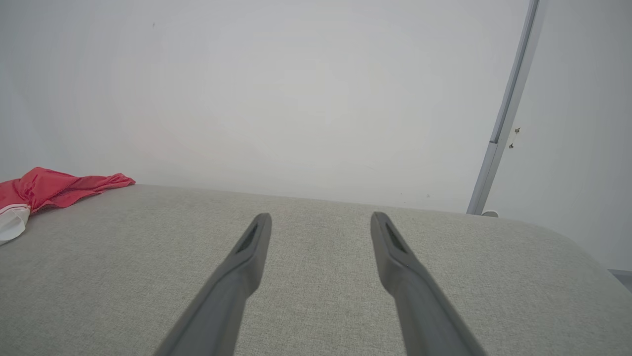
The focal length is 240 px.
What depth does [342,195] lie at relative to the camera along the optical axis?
0.662 metres

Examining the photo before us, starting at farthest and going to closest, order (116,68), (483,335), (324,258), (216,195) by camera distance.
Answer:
(116,68) → (216,195) → (324,258) → (483,335)

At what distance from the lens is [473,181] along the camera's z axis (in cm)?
59.8

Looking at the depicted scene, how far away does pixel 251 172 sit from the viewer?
675mm

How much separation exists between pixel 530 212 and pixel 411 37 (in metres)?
0.571

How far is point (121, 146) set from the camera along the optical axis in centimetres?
70.2

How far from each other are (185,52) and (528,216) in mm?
976

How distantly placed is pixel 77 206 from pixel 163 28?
0.424m

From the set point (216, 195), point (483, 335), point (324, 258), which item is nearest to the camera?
point (483, 335)

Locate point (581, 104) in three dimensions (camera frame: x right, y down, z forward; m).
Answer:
(0.604, -0.163, 0.532)

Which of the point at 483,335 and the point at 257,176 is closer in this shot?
the point at 483,335

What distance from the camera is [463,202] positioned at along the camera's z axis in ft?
2.041

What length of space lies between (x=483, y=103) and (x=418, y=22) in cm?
21.9

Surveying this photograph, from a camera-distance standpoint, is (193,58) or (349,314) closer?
(349,314)

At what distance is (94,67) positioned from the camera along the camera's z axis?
613 mm

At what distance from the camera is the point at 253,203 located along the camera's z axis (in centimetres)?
47.2

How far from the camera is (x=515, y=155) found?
1.974 ft

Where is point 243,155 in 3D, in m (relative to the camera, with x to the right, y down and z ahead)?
(-0.193, -0.055, 0.658)

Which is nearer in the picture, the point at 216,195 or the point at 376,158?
the point at 216,195

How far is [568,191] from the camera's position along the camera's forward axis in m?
0.617

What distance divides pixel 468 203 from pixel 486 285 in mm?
377

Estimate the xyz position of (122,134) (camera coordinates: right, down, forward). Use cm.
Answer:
(-54.9, -12.0, 68.5)

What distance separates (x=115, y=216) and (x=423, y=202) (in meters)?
0.670
